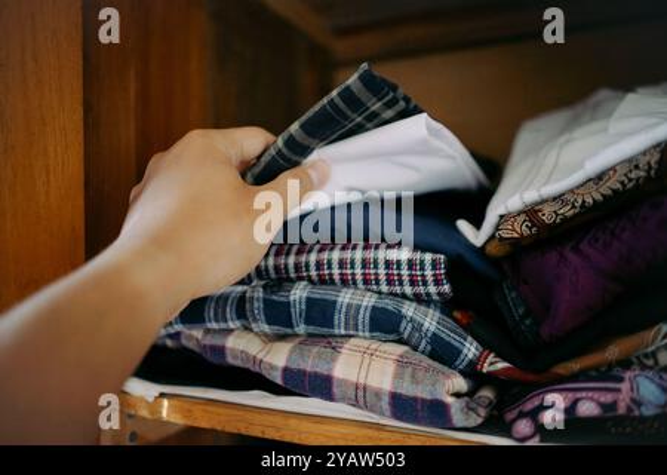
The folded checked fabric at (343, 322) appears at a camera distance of 45.2 centimetres.
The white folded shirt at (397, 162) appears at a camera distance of 47.8 centimetres.
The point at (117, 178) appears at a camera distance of 51.9 centimetres.
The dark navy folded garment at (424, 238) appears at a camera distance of 47.9 centimetres.
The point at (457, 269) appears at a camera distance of 48.2 centimetres.
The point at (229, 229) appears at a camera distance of 45.1 centimetres.
